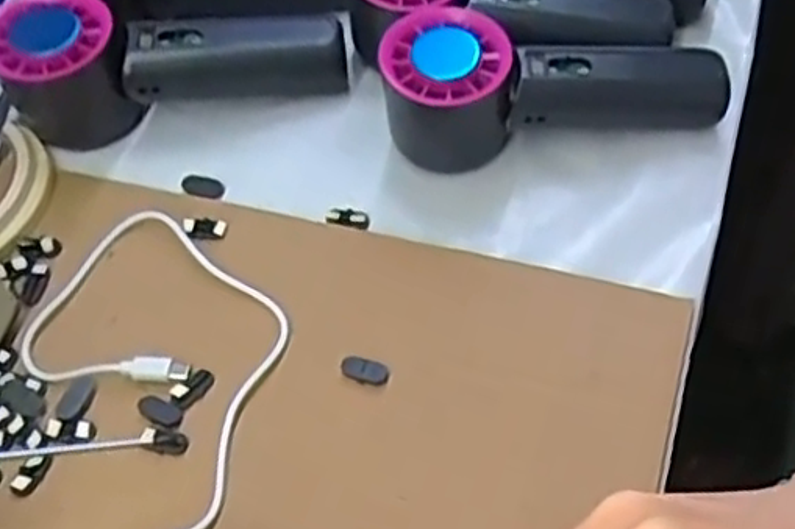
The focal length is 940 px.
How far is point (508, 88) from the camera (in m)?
0.406
